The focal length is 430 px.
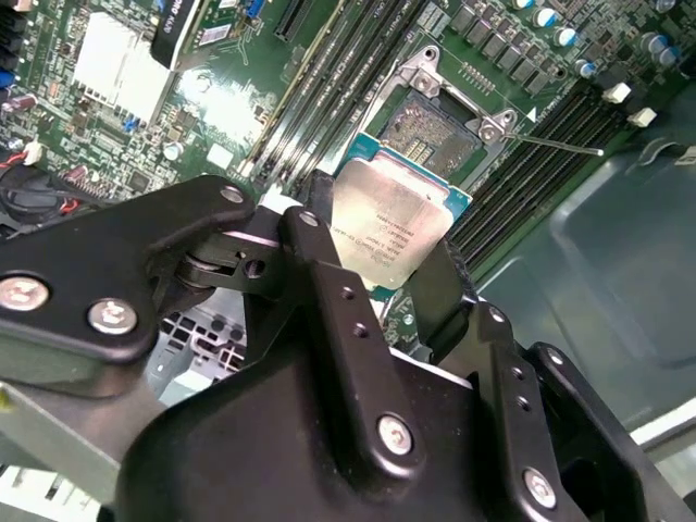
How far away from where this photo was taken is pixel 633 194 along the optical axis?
0.737ft

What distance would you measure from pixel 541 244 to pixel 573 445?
18.5cm

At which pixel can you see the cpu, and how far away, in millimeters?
(394, 222), 151 millimeters

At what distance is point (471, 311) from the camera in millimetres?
129

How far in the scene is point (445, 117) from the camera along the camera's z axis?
0.24m

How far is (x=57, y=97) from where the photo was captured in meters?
0.25

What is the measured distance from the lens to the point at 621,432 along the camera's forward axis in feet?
0.32

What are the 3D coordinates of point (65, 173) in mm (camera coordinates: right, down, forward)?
(-178, -54, 271)

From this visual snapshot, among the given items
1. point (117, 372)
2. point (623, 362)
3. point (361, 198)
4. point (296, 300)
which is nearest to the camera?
point (117, 372)

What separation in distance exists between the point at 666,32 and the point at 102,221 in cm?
26.5

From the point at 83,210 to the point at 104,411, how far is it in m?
0.26

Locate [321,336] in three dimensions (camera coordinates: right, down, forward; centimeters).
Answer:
(-0.5, 1.4, 7.9)

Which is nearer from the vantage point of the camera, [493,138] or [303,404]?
[303,404]

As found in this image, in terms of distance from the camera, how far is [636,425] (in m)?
0.15

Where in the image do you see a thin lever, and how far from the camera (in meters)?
(561, 146), 0.240 meters

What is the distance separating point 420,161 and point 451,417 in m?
0.19

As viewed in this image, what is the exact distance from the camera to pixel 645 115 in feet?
0.71

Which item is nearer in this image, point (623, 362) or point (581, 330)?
point (623, 362)

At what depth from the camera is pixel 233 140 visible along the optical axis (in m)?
0.26
